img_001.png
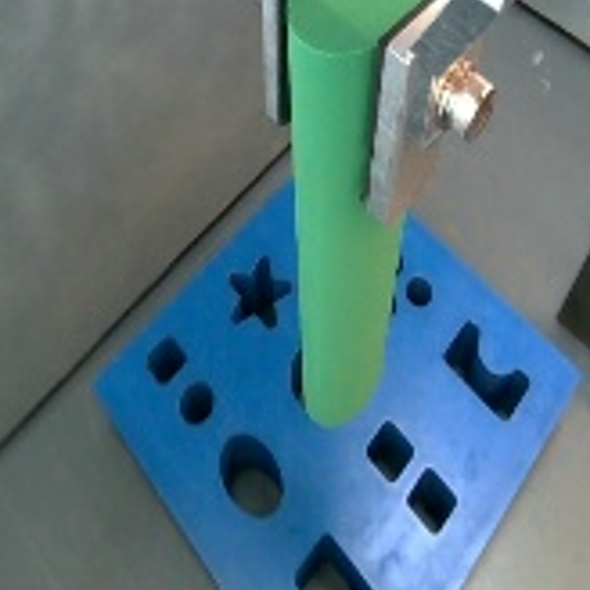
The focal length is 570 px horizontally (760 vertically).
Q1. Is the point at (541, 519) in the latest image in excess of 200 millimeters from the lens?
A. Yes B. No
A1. A

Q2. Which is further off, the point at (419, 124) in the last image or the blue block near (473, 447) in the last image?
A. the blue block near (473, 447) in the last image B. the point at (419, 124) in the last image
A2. A

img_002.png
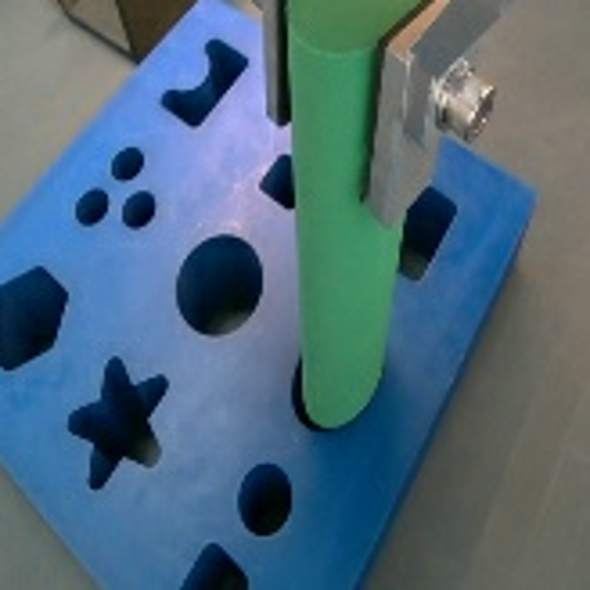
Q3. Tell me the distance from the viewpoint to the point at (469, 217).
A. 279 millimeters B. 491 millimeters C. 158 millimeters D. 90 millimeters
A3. A

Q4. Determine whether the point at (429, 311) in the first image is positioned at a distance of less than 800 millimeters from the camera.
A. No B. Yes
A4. B

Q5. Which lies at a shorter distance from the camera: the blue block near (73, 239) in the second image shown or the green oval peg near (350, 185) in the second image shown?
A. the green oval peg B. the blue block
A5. A

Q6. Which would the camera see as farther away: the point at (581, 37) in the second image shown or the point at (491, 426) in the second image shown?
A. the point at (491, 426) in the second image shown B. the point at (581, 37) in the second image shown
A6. B

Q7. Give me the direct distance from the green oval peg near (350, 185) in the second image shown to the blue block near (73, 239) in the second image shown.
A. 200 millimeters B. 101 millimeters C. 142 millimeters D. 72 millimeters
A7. A

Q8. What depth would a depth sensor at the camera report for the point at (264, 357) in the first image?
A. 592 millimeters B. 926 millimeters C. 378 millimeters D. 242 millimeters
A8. C

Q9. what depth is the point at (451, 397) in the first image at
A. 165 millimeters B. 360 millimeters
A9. B

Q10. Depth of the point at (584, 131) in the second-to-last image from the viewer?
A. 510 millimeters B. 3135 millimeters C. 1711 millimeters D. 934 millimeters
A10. A

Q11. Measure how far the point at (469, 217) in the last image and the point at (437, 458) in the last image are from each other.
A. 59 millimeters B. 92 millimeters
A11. B

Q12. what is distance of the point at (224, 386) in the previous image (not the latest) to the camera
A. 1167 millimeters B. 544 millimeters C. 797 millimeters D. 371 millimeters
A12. D

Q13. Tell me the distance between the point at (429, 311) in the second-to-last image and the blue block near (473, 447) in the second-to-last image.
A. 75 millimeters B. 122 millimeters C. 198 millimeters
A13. A

